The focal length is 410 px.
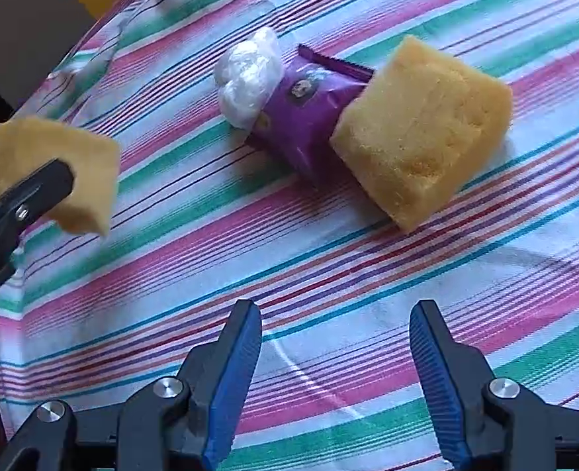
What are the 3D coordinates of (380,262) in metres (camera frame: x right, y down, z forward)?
(0.039, 0.012, 0.172)

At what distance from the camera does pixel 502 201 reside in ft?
0.51

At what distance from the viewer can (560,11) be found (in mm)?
165

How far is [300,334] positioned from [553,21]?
0.698 feet

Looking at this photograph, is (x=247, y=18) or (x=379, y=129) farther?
(x=247, y=18)

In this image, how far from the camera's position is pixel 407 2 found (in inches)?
8.31

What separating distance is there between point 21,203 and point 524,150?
216mm

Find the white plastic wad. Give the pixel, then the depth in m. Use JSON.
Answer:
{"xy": [248, 76], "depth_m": 0.192}

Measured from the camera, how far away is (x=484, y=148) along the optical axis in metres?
0.15

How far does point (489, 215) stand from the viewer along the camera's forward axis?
15.7 centimetres

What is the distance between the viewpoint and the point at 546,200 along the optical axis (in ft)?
0.48

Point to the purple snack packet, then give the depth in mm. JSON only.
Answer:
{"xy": [301, 116], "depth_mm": 180}

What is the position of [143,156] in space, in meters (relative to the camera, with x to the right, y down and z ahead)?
(-0.100, -0.052, 0.261)

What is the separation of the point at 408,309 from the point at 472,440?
0.10m

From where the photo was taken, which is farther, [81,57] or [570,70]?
[81,57]

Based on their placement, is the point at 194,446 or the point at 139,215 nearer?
the point at 194,446

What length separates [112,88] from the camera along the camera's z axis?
0.29 m

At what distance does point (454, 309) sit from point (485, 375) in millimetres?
76

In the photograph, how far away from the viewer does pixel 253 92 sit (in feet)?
0.63
